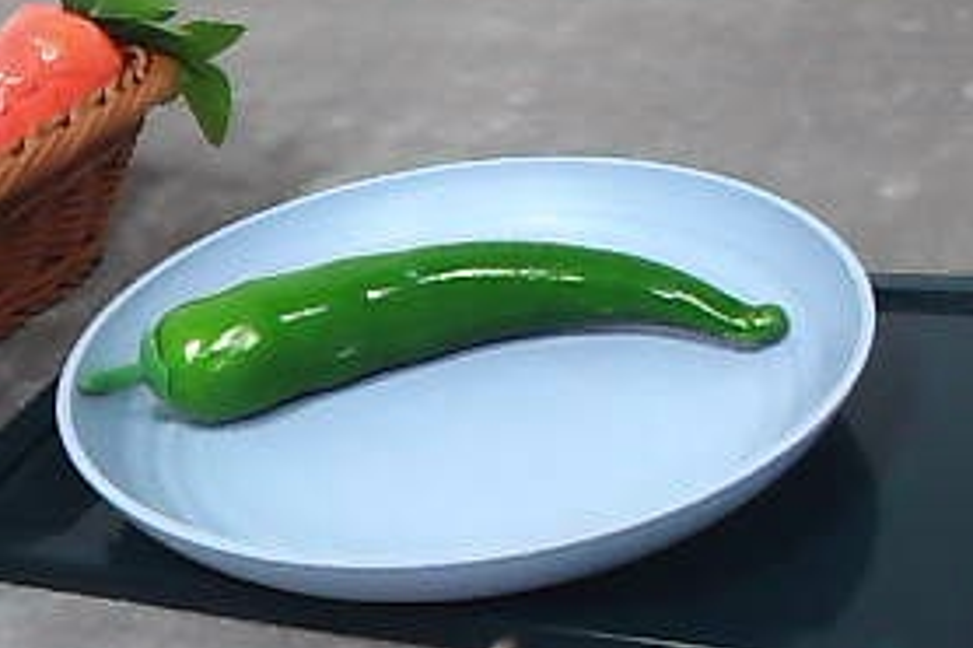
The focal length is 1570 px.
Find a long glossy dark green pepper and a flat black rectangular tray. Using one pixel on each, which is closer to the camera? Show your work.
Long glossy dark green pepper: at (428, 316), depth ≈ 40.8 cm
Flat black rectangular tray: at (971, 534), depth ≈ 33.9 cm
Compare the depths: 33.9 < 40.8
Closer: flat black rectangular tray
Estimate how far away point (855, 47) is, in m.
0.60
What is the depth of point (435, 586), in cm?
32.2
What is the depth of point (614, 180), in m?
0.45
